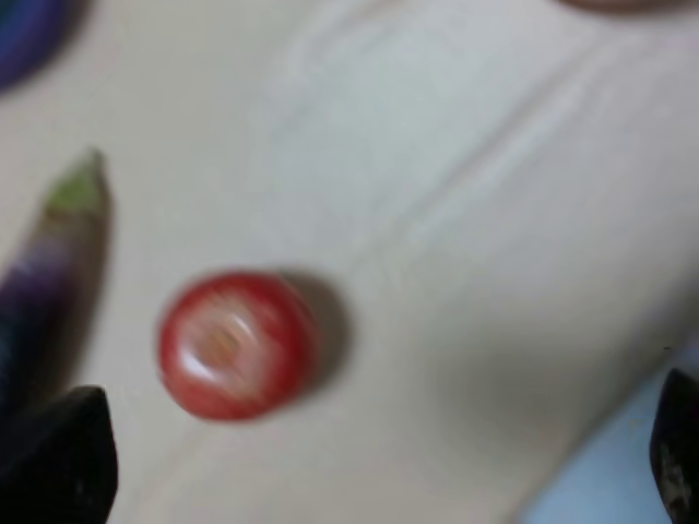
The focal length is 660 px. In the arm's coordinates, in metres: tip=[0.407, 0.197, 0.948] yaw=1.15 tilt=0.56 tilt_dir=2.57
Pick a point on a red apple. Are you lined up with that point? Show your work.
Red apple: at (239, 344)
Spot straight below the gripper: (322, 387)
Error right in the image ≈ -0.038 m
Error up in the image ≈ 0.021 m
Image right, in the arm's axes = (cos(yaw), sin(yaw)) = (cos(1.15), sin(1.15)) = (0.408, 0.913)
Image up, in the arm's axes = (-sin(yaw), cos(yaw)) = (-0.913, 0.408)
Move = error right × image right + error up × image up = -0.038 × (0.408, 0.913) + 0.021 × (-0.913, 0.408) = (-0.035, -0.026) m
Target = tip + move = (0.407, 0.197) + (-0.035, -0.026) = (0.372, 0.171) m
Length of the move = √((-0.035)² + (-0.026)²) = 0.044 m
Lined up (within 0.02 m)? 0.044 ≥ 0.02, so no
